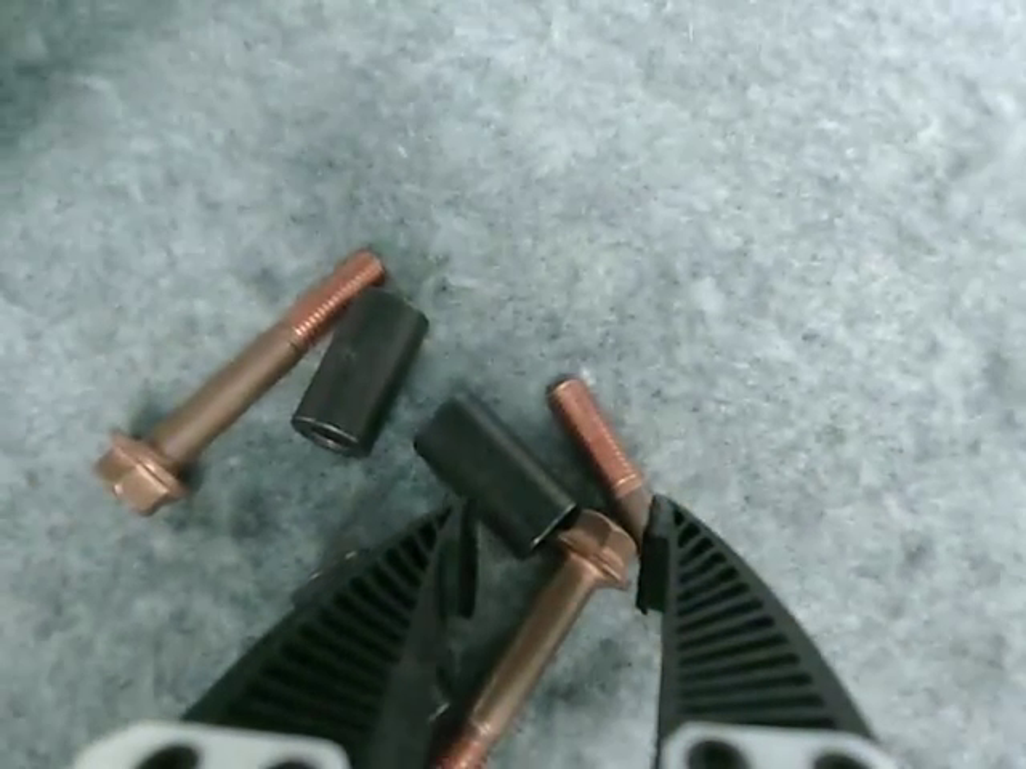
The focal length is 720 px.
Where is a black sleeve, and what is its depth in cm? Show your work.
Position in the image: (492, 476)
Endpoints: (436, 413), (548, 533)
Size in pixels = sqrt((548 - 436)^2 + (533 - 413)^2) = 164 px
True size ≈ 3.3 cm
Depth = focal length * true size / size in pixels = 720 * 3.3 / 164 = 14.5 cm
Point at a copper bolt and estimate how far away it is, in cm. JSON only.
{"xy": [539, 633], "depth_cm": 13.8}
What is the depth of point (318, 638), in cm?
9.1
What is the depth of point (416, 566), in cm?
10.9
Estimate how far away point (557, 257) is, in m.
0.178
